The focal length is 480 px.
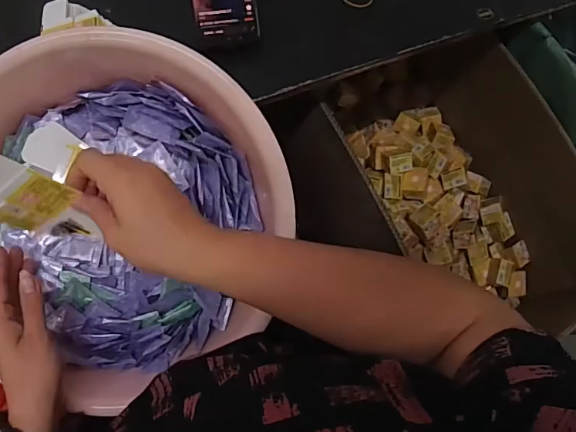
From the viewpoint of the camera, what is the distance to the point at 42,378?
0.32 meters

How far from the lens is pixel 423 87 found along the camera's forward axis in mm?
914

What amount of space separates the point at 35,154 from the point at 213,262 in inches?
9.87

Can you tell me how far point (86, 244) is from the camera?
17.45 inches

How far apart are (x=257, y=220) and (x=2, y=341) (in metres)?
0.25

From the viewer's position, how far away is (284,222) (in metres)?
0.40

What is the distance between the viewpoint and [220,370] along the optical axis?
0.34m

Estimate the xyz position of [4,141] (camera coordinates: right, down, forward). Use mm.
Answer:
(-297, -78, 433)

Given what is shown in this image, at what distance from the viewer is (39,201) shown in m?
0.35

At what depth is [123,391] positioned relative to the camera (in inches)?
16.38

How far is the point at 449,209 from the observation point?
85.9 cm

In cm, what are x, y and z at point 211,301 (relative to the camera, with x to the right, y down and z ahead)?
(-7.2, 8.4, 45.6)

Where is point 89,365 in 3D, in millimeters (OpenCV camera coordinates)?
(-189, 153, 427)

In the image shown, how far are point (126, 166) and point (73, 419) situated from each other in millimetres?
288

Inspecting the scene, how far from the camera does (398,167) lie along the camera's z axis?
2.857 feet
